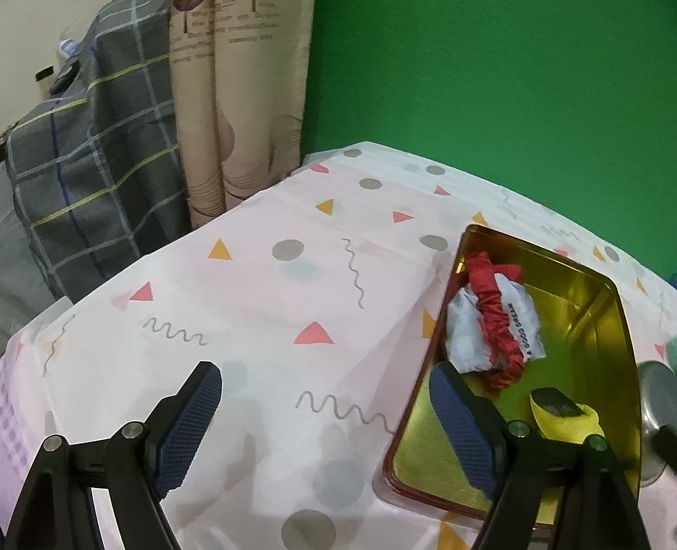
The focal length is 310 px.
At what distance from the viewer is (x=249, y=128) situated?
39.5 cm

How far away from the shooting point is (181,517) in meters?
0.125

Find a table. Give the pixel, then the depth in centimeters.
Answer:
(247, 303), 25.1 centimeters

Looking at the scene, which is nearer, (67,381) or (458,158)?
(67,381)

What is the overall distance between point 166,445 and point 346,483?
0.128 m

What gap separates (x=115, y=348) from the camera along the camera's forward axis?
207 mm

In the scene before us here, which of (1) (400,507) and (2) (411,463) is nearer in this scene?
(1) (400,507)

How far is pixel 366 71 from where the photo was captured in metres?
0.475

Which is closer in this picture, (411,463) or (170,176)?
(411,463)

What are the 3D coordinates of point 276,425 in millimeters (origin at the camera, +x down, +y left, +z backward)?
(95, 38, -177)

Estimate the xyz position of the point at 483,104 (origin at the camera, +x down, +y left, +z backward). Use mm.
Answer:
(-262, -226, -390)

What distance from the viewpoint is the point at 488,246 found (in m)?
0.270

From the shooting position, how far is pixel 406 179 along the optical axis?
1.403 feet

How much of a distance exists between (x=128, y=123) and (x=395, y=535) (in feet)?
2.450

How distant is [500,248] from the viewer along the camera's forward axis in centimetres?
26.6

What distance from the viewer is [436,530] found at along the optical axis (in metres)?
0.130

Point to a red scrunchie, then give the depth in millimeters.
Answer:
(499, 323), 213 millimeters

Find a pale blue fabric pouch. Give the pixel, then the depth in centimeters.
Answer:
(466,338), 20.8 centimeters

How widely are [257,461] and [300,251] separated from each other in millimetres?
198

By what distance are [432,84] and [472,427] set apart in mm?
508
